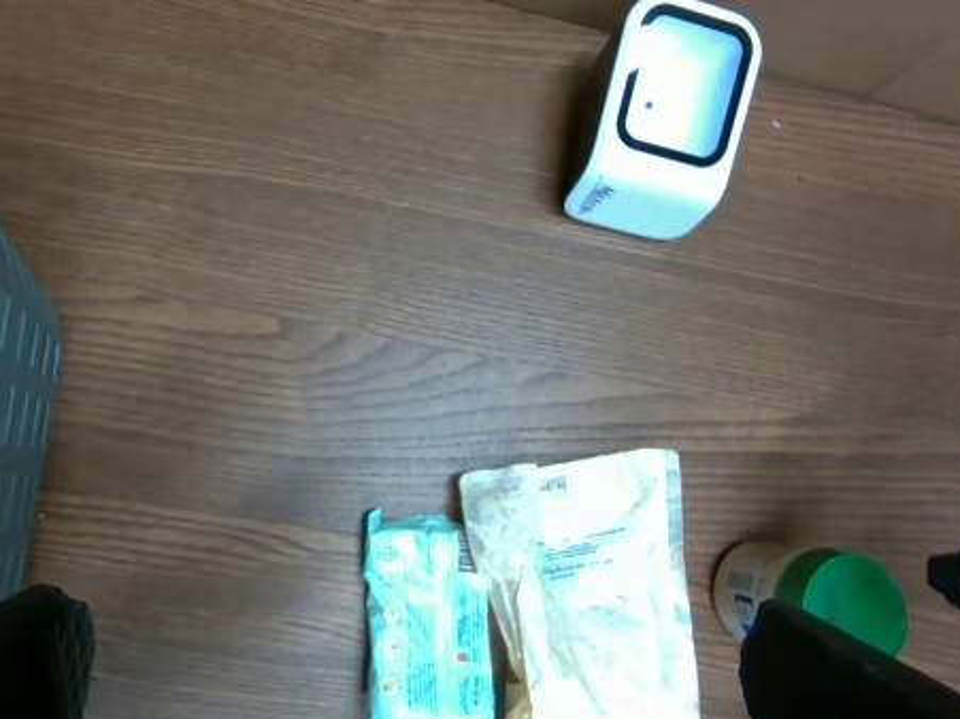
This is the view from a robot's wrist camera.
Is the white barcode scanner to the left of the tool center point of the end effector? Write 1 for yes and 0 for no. 0
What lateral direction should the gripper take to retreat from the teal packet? Left.
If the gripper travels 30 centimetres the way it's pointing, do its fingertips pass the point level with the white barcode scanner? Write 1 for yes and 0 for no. 0
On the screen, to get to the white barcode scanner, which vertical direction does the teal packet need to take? Up.
